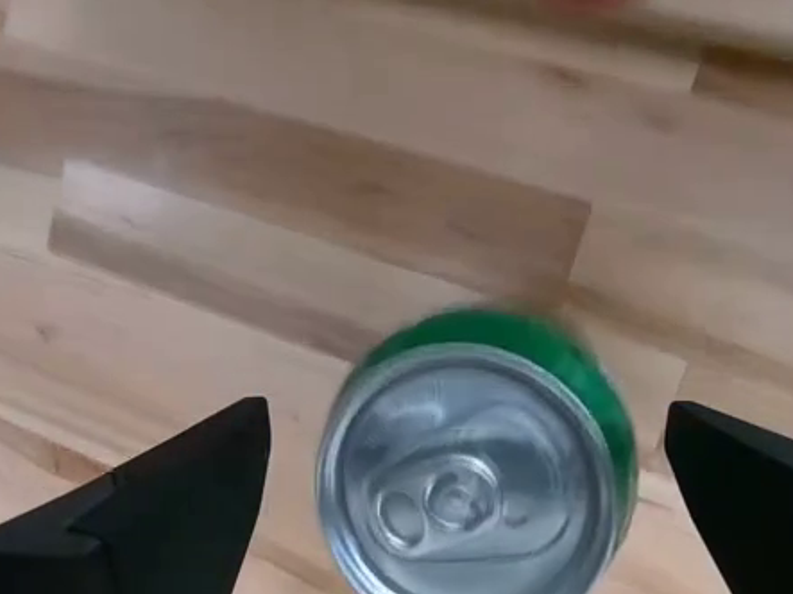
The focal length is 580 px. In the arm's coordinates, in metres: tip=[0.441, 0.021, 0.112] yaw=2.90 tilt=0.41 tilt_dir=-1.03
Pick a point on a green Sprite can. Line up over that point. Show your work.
Green Sprite can: at (475, 475)
Going straight down, the gripper lands at: (484, 420)
Gap right in the image ~ -0.001 m
Gap up in the image ~ -0.009 m
Image right, in the arm's axes = (cos(yaw), sin(yaw)) = (cos(2.90), sin(2.90)) = (-0.971, 0.239)
Image up, in the arm's axes = (-sin(yaw), cos(yaw)) = (-0.239, -0.971)
Move = gap right * image right + gap up * image up = -0.001 * (-0.971, 0.239) + (-0.009) * (-0.239, -0.971) = (0.003, 0.008) m
New position = tip + move = (0.441, 0.021) + (0.003, 0.008) = (0.444, 0.029) m
Distance to move = sqrt(0.003**2 + 0.008**2) = 0.009 m
Lined up before moving (within 0.02 m)? 0.009 < 0.02, so yes
